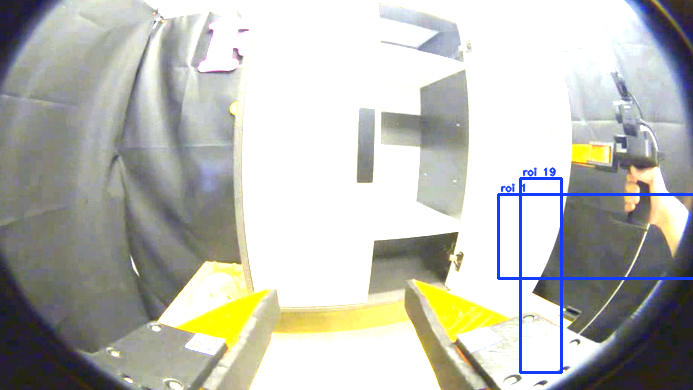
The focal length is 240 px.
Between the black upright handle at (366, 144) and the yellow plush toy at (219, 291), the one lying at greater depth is the yellow plush toy.
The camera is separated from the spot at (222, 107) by 836mm.
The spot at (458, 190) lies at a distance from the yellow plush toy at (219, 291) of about 694mm.
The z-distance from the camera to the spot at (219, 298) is 496mm.
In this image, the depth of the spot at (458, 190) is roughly 583mm.
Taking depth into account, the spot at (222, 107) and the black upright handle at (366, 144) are 765mm apart.
